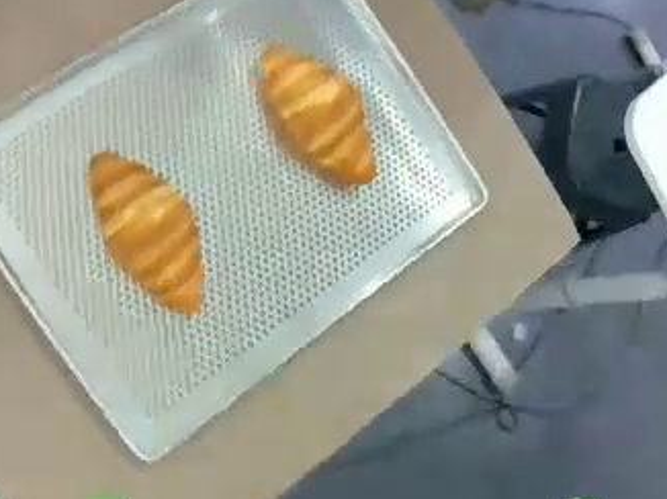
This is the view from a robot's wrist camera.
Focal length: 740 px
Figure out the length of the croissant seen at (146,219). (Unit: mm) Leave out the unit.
118
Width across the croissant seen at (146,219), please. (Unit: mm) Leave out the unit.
72
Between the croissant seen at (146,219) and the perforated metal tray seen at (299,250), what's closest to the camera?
croissant
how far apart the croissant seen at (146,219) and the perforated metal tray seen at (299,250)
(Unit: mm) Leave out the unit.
147
